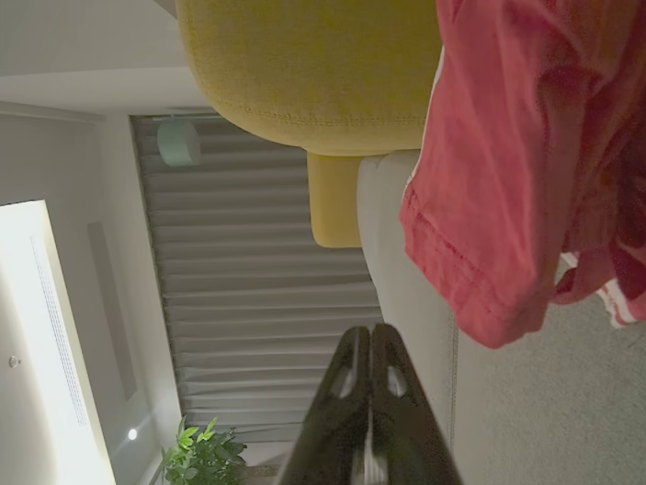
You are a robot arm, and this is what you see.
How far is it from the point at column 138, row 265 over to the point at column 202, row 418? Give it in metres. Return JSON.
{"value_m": 1.57}
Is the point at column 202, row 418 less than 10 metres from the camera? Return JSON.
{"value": true}
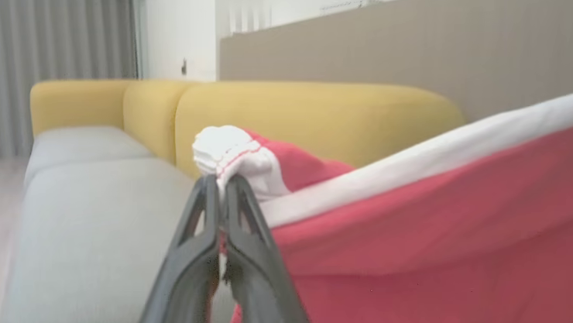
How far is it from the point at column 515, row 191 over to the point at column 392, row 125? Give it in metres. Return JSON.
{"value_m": 0.59}
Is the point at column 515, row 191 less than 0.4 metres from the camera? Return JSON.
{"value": true}
